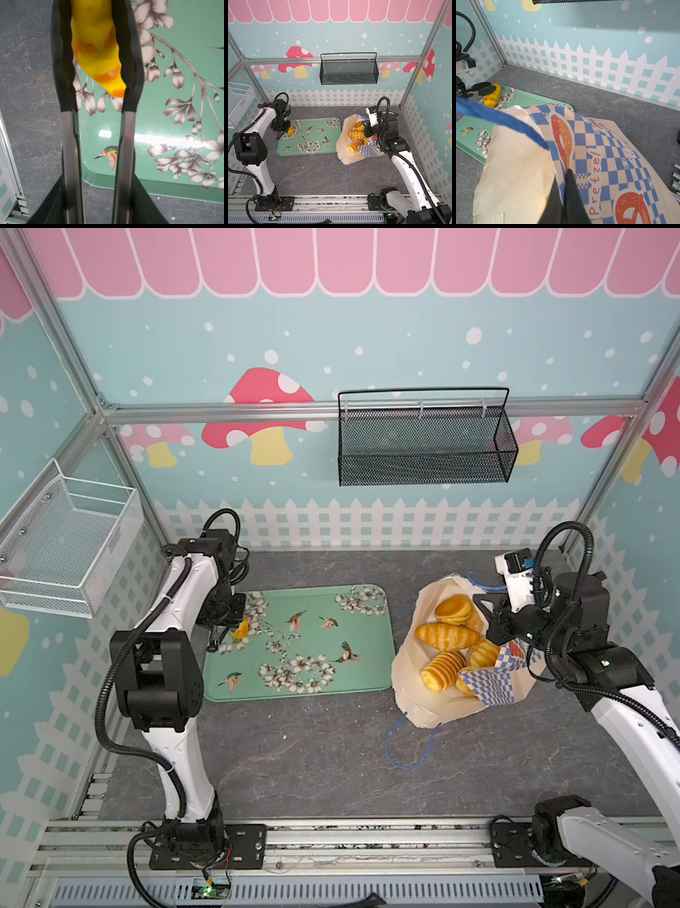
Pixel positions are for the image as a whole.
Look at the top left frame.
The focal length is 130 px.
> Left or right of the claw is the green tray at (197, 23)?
Right
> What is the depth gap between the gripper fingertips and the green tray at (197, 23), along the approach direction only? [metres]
About 0.097 metres
